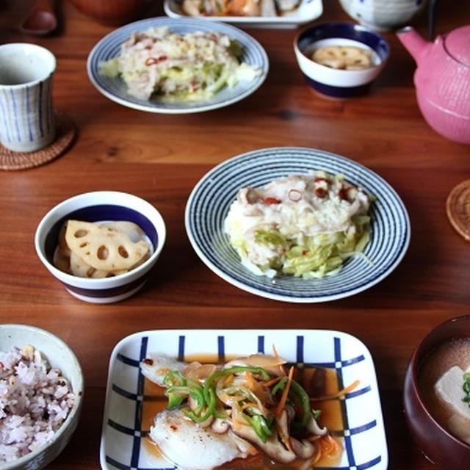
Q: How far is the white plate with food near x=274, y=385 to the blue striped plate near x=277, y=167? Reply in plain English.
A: The direct distance between the white plate with food near x=274, y=385 and the blue striped plate near x=277, y=167 works out to 10.3 in.
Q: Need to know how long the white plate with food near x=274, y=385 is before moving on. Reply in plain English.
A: The estimated length of the white plate with food near x=274, y=385 is 7.8 in.
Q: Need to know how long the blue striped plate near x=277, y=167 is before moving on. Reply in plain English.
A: The longest side of the blue striped plate near x=277, y=167 is approximately 7.6 in.
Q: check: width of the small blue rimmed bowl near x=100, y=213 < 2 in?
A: no
